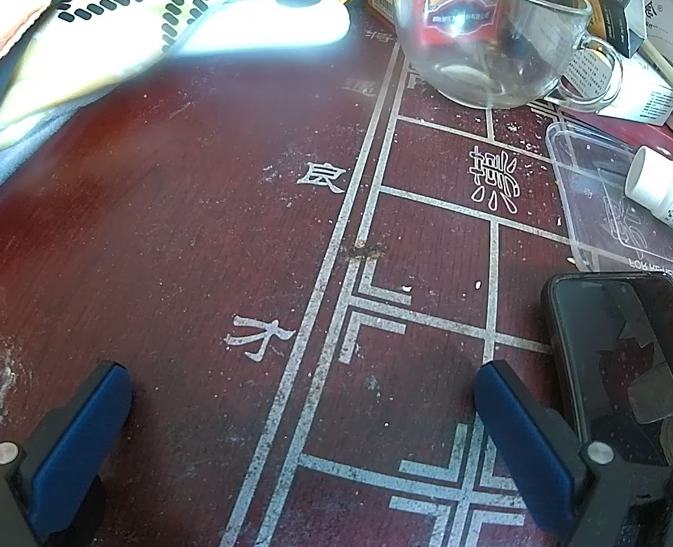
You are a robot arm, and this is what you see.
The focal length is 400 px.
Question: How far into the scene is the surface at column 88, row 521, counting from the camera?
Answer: Maybe 0.039 meters.

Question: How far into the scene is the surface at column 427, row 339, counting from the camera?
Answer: Maybe 0.064 meters.

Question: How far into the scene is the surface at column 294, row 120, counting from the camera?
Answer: Maybe 0.098 meters.

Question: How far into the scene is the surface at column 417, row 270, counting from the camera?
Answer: Maybe 0.072 meters.

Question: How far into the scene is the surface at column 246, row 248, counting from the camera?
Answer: Maybe 0.073 meters.

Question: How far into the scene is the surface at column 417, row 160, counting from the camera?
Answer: Maybe 0.091 meters.

